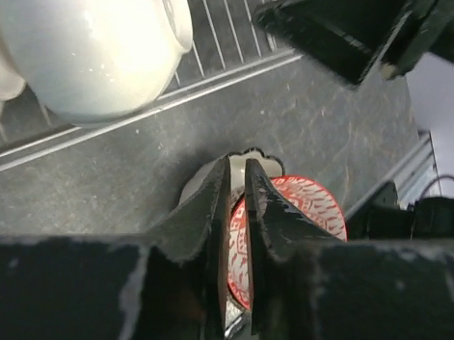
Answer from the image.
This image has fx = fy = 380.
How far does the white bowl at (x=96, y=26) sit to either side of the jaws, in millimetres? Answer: 63mm to the left
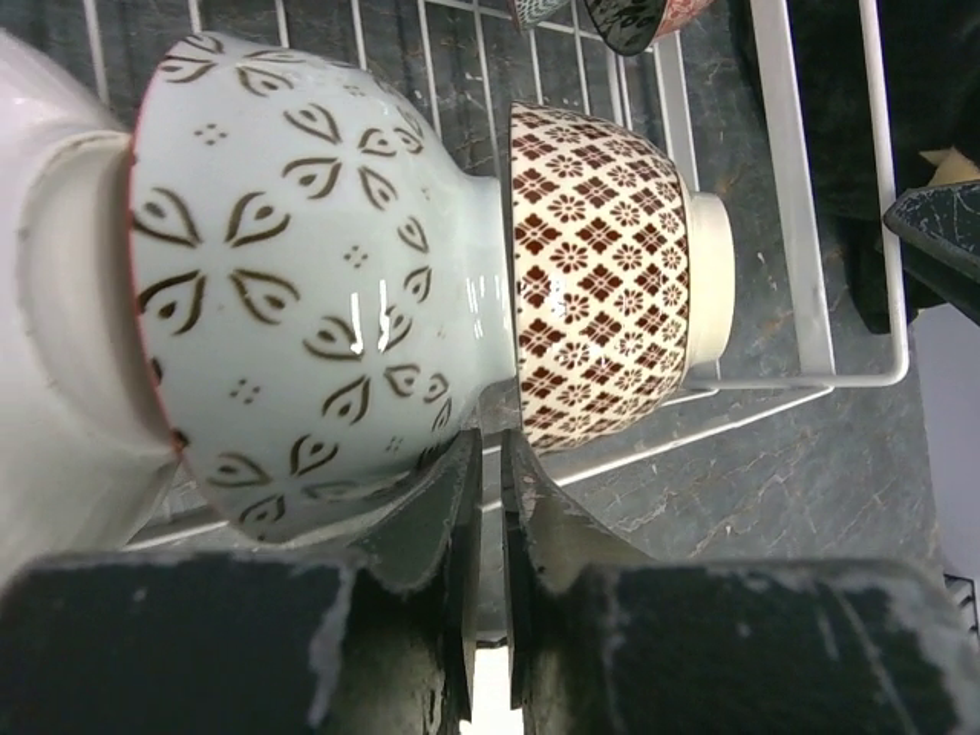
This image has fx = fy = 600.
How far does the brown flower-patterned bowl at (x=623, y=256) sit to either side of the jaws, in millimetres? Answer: 33mm to the right
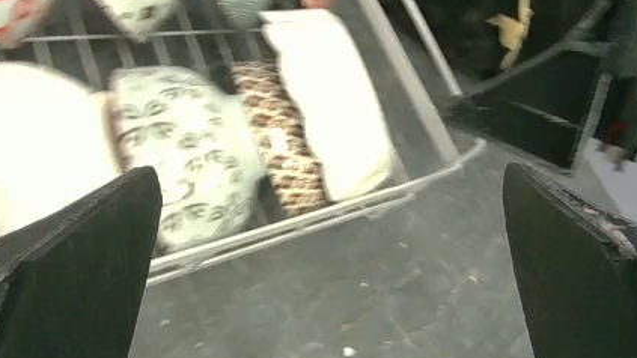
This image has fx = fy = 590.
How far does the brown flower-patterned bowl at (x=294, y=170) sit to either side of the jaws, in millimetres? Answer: 22mm to the left
